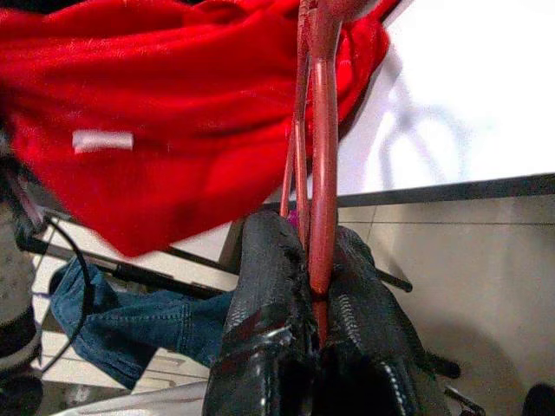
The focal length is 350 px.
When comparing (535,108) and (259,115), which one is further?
(259,115)

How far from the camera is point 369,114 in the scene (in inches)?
9.25

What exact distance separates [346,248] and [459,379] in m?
0.883

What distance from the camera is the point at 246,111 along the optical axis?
250 millimetres

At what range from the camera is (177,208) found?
0.237 meters

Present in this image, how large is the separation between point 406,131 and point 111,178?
0.182 meters

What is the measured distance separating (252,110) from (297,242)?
195 mm

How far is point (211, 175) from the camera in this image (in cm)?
24.3

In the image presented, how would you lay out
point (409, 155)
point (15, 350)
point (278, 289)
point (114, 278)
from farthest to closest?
point (114, 278)
point (15, 350)
point (409, 155)
point (278, 289)

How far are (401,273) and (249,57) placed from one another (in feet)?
2.757

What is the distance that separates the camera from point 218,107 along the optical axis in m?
0.242

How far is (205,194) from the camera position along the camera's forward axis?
0.241 metres

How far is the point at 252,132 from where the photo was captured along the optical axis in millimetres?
255

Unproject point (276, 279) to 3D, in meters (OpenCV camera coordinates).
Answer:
(0.000, 0.013, 0.062)

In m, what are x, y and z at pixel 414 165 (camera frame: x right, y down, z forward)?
(0.074, -0.021, 0.187)

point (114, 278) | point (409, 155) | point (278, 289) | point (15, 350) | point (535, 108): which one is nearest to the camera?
point (278, 289)

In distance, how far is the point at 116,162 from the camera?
220mm

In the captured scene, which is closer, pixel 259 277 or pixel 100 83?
pixel 259 277

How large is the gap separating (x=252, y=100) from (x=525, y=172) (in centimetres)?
17.5

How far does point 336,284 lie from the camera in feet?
0.210

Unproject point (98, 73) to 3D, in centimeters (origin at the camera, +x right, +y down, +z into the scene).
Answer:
(-10.9, -8.0, 21.1)

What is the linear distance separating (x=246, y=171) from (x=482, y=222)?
0.777m

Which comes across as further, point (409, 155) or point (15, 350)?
point (15, 350)
